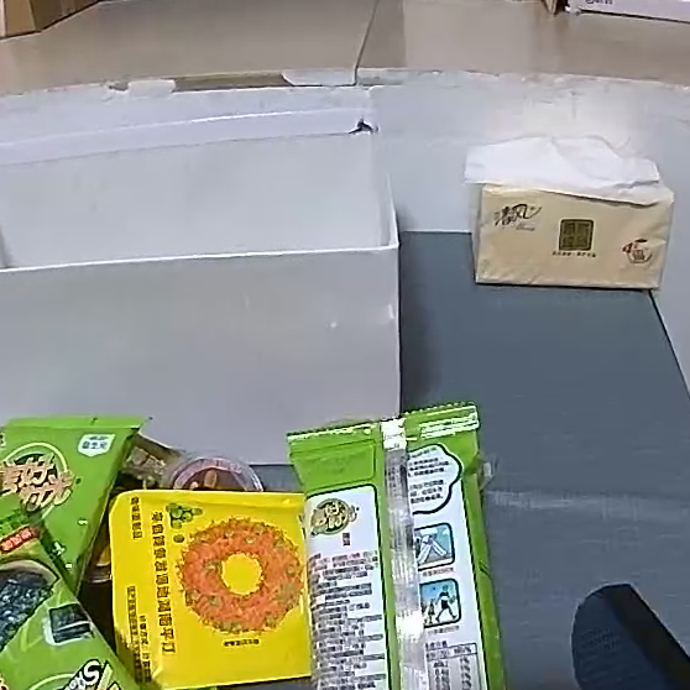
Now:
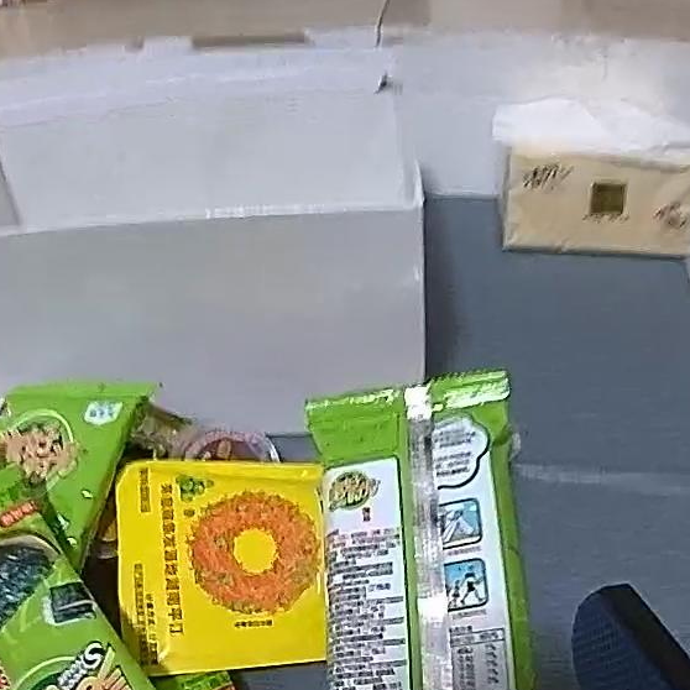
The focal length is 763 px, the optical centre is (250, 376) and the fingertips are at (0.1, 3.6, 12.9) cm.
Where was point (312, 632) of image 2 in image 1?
[296, 650]
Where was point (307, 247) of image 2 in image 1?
[288, 288]
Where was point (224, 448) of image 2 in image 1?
[210, 478]
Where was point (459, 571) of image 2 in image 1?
[434, 591]
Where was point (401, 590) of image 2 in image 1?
[380, 609]
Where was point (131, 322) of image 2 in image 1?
[118, 355]
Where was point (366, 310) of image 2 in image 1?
[344, 346]
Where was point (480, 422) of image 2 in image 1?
[452, 452]
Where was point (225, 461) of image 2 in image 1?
[212, 490]
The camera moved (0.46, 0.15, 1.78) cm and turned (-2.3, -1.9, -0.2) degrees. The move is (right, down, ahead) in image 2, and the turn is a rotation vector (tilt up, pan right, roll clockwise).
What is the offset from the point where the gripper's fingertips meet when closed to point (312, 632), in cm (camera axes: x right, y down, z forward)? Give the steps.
In image 1: (296, 650)
Lens distortion: too large to triangulate
Depth by eye ≈ 26.7 cm
Right of the camera ≈ 2.3 cm
Down from the camera ≈ 9.3 cm
Offset = (right, down, depth) − fingertips = (2.3, 9.3, 26.7) − (0.1, 3.6, 12.9) = (2.2, 5.7, 13.8) cm
Between the fingers? no
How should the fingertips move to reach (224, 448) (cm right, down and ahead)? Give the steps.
In image 1: (210, 478)
Lens distortion: too large to triangulate
Depth by eye ≈ 31.7 cm
Right of the camera = (x − centre x) × depth / focal length = (224 − 250) × 31.7 / 763 = -1.1 cm
Down from the camera = (y − centre y) × depth / focal length = (448 − 376) × 31.7 / 763 = 3.0 cm
Offset = (right, down, depth) − fingertips = (-1.1, 3.0, 31.7) − (0.1, 3.6, 12.9) = (-1.2, -0.6, 18.8) cm
Between the fingers? no
